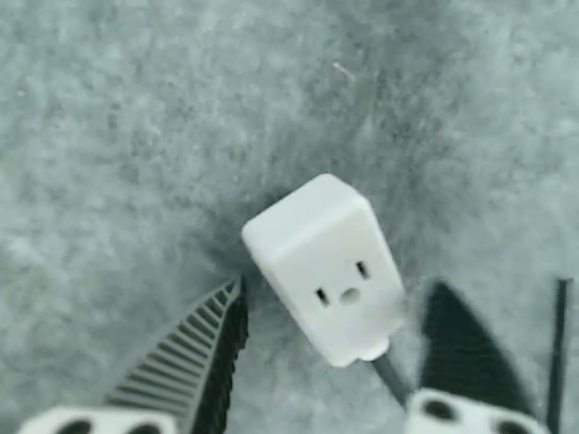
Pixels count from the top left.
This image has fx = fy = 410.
the spot at pixel (184,67) distance from lens: 0.107 metres
depth to the spot at pixel (497,319): 0.161 metres
the outlet socket located at (326,267) depth estimate: 0.107 metres
d(the outlet socket located at (326,267), the spot at pixel (184,67)): 0.064 metres
